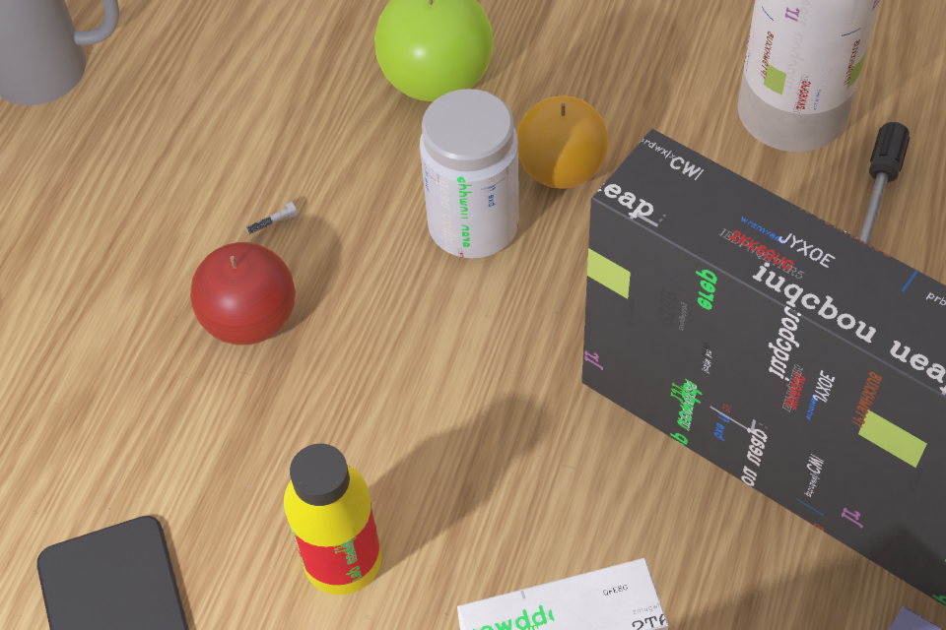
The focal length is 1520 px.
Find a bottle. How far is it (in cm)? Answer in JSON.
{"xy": [332, 521], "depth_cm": 80.2}
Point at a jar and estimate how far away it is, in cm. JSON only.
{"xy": [470, 172], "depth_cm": 92.0}
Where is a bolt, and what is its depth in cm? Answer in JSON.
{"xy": [274, 218], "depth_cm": 101.0}
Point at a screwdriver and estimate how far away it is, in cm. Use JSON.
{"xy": [884, 168], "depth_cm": 100.3}
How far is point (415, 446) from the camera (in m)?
0.925
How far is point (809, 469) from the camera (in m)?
0.842
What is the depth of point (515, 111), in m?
1.062
